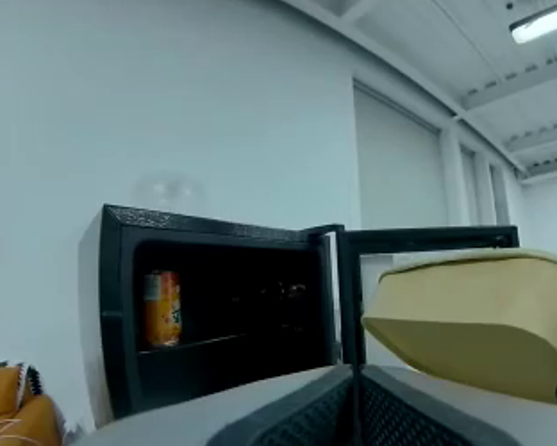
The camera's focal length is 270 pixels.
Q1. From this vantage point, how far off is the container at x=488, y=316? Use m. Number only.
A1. 0.09

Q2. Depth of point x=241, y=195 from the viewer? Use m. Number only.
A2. 1.27

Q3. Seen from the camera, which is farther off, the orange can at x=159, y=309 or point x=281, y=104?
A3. point x=281, y=104

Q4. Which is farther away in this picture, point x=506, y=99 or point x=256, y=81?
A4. point x=506, y=99

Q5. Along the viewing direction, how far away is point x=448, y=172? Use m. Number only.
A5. 2.60

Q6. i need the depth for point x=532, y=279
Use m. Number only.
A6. 0.08

